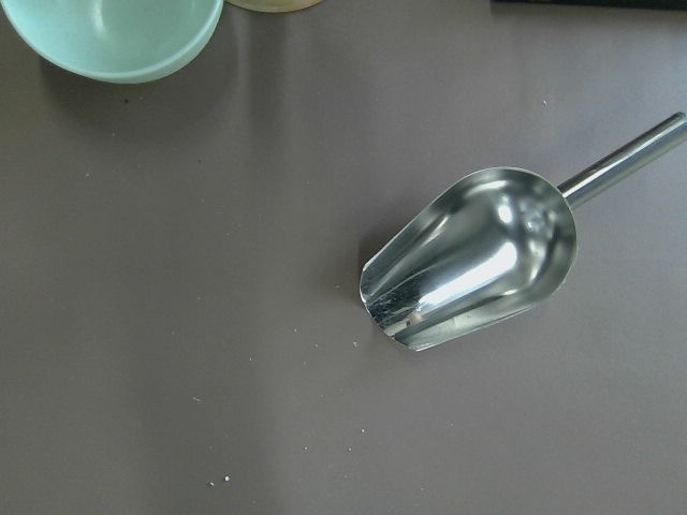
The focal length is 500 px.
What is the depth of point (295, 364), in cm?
35.5
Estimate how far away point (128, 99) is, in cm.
34.7
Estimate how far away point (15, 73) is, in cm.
34.3
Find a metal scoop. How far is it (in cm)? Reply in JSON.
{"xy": [490, 249], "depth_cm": 33.9}
